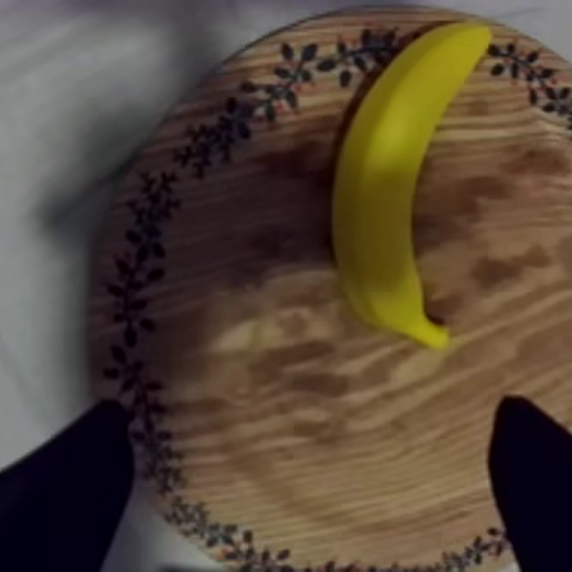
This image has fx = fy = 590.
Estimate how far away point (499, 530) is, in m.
0.31
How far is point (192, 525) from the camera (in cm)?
27.3
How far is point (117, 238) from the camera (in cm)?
24.1
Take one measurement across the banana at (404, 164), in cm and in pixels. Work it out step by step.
True size ~ 12.7 cm
Endpoints: (382, 327), (423, 34)
Size in pixels = sqrt((423 - 382)**2 + (327 - 34)**2) = 296 px
